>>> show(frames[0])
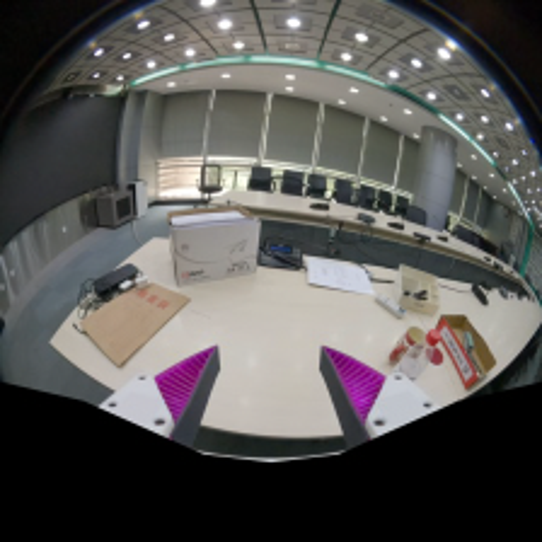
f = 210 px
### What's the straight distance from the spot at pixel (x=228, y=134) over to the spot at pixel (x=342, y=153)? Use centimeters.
295.5 cm

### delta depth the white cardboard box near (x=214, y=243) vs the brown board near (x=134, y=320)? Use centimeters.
17.6 cm

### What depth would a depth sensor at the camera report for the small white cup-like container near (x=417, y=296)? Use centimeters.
70.4 cm

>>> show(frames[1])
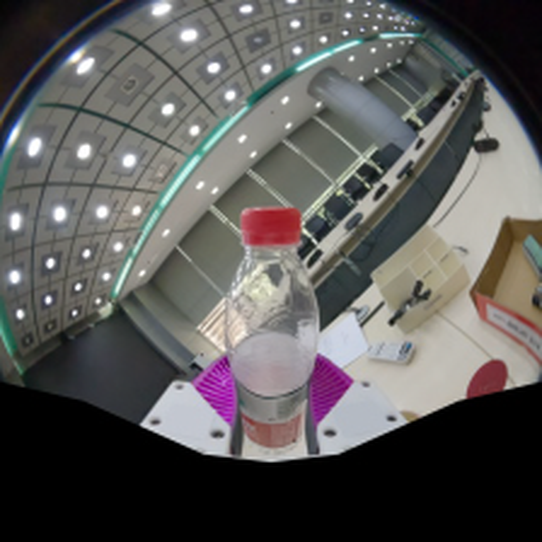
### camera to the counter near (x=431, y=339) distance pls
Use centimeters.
32.6 cm

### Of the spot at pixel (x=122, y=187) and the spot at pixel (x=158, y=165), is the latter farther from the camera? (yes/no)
yes

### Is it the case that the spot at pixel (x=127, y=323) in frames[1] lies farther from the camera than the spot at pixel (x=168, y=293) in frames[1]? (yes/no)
no

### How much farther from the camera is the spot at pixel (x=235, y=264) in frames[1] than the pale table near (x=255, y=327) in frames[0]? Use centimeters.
468.6 cm

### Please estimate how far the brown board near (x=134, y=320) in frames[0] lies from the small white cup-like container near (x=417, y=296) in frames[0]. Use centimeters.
101.7 cm

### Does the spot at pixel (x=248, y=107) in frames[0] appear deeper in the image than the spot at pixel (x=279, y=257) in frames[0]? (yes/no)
yes

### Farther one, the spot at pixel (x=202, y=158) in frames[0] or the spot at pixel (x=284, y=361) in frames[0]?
the spot at pixel (x=202, y=158) in frames[0]

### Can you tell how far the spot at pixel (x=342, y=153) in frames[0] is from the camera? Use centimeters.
476.9 cm

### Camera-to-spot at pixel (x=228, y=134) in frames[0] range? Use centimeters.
423.1 cm

